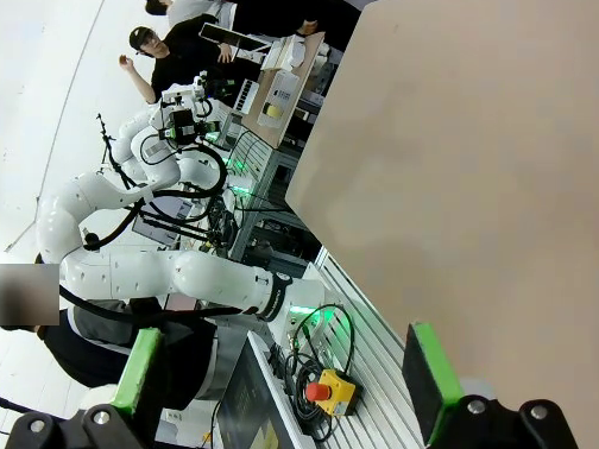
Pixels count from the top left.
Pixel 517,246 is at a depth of 447 mm.
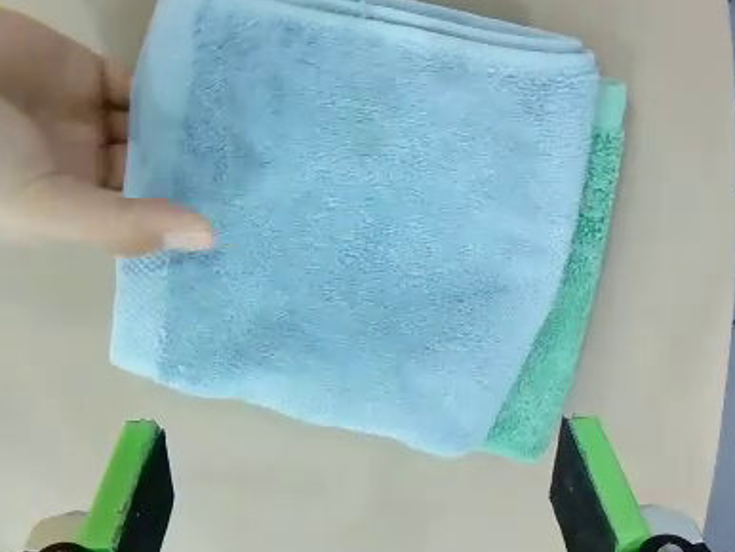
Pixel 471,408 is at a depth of 287 mm.
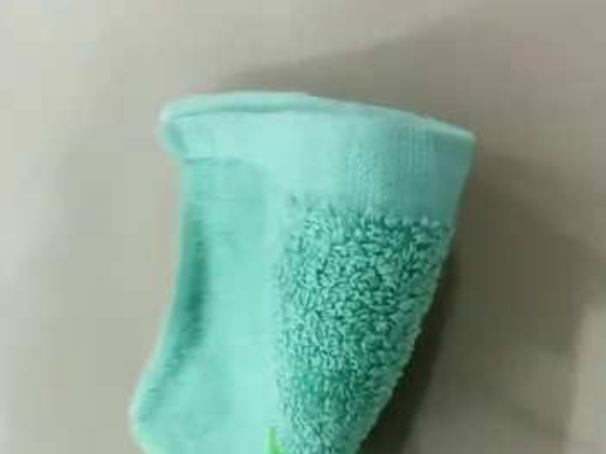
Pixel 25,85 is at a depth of 411 mm.
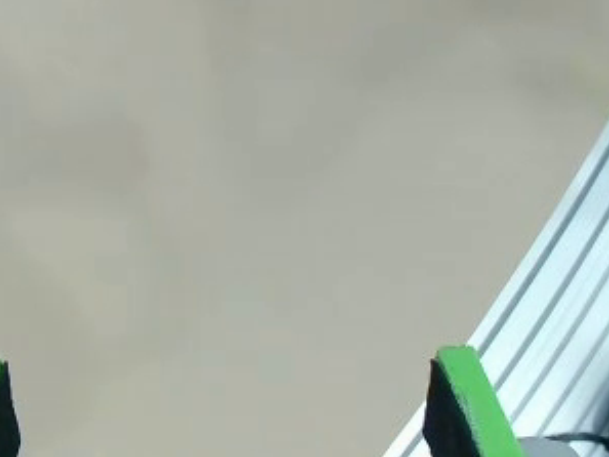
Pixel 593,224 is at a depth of 571 mm.
